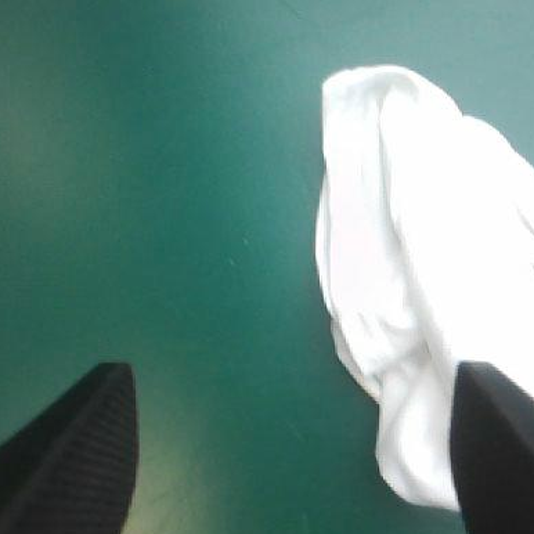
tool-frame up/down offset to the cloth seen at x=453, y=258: Down by 6.0 cm.
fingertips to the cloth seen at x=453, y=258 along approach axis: 20.9 cm.
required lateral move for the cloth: Right.
